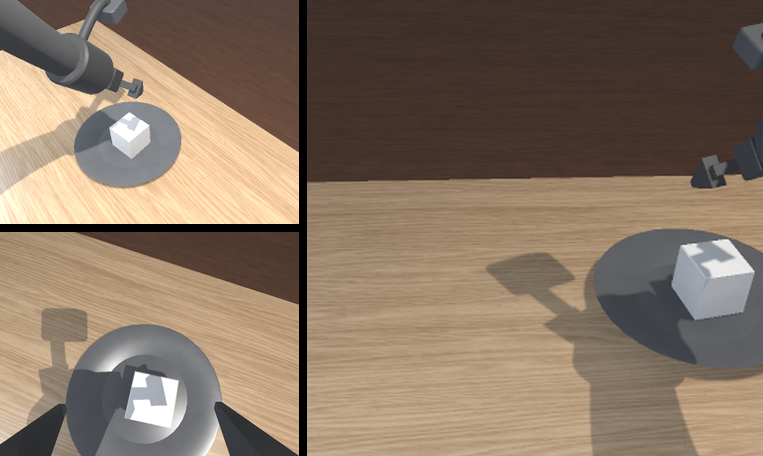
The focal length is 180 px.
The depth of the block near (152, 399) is 22.3cm.
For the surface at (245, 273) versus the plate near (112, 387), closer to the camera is the plate near (112, 387).
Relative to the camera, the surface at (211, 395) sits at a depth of 27.3cm.
